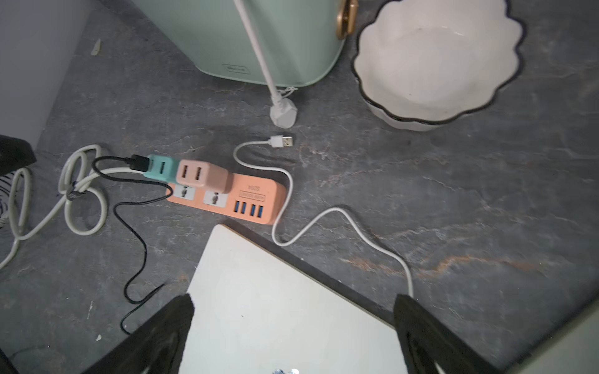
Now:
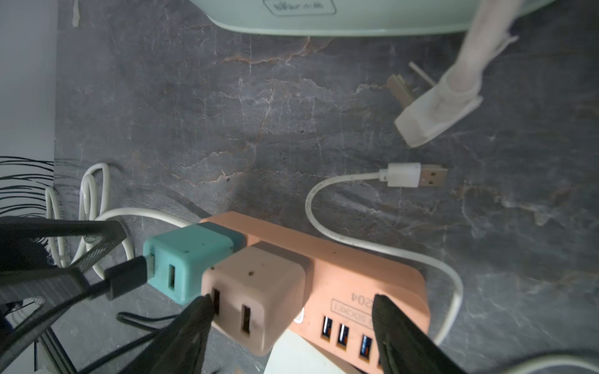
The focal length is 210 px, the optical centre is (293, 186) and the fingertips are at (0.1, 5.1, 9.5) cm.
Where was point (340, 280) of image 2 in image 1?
[244, 180]
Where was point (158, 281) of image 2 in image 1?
[152, 172]
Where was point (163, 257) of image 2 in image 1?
[158, 160]
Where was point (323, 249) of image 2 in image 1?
[238, 169]
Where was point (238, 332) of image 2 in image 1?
[192, 179]
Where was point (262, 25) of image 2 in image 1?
[222, 74]
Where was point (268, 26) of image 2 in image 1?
[224, 74]
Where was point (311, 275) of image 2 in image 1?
[231, 180]
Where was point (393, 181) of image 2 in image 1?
[273, 143]
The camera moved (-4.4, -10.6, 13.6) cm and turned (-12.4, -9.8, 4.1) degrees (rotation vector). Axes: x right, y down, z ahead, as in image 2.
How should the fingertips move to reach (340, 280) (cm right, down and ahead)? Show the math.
Same point in image 1: (244, 180)
Lens distortion: small
Without the rotation = (244, 180) rotated by (12.4, 9.8, -4.1) degrees = (278, 136)
Shift in y = 136 − 280 = -144 px
Pixels from centre = 136 − 186 = -50 px
Depth = (focal length × move down − pixels from centre × move ahead) / shift = (210 × (-10.6) − (-50) × 13.6) / (-144) = (-2226 − (-680)) / (-144) = -1546 / (-144) = 10.7 cm
Right of the camera ≈ 2.4 cm
Down from the camera ≈ 4.6 cm
From the fingertips = (right, down, depth) − fingertips = (2.4, 4.6, 10.7) − (0.1, 5.1, 9.5) = (2.3, -0.5, 1.2) cm
Between the fingers? maybe
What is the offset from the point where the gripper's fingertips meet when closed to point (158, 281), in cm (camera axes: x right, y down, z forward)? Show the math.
Same point in image 1: (152, 172)
Lens distortion: small
Without the rotation = (152, 172) rotated by (12.4, 9.8, -4.1) degrees = (194, 137)
Shift in y = 137 − 281 = -144 px
Pixels from centre = 137 − 186 = -49 px
Depth = (focal length × move down − pixels from centre × move ahead) / shift = (210 × (-10.6) − (-49) × 13.6) / (-144) = (-2226 − (-666.4)) / (-144) = -1559.6 / (-144) = 10.8 cm
Right of the camera ≈ -7.0 cm
Down from the camera ≈ 4.6 cm
From the fingertips = (right, down, depth) − fingertips = (-7.0, 4.6, 10.8) − (0.1, 5.1, 9.5) = (-7.1, -0.5, 1.3) cm
Between the fingers? no
